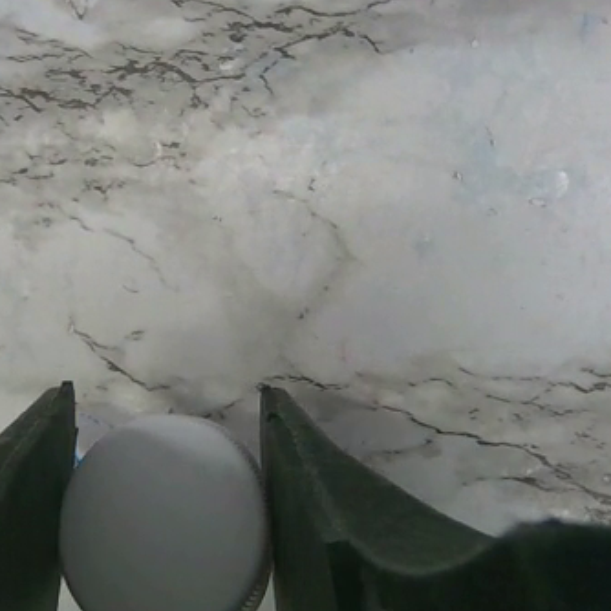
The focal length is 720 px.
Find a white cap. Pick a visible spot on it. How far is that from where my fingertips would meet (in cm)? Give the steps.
Where the fingertips would meet: at (173, 408), depth ≈ 14.9 cm
White cap: at (165, 524), depth ≈ 11.7 cm
Ahead = object depth − fingertip depth = 11.7 − 14.9 = -3.2 cm
Right of the fingertips ≈ 0.0 cm
Down from the fingertips ≈ 1.5 cm
Distance = √(ahead² + right² + down²) = √((-3.2)² + 0.0² + 1.5²) = 3.5 cm
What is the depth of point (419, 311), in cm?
14.7
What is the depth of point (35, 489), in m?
0.109
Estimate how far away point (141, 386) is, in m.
0.172
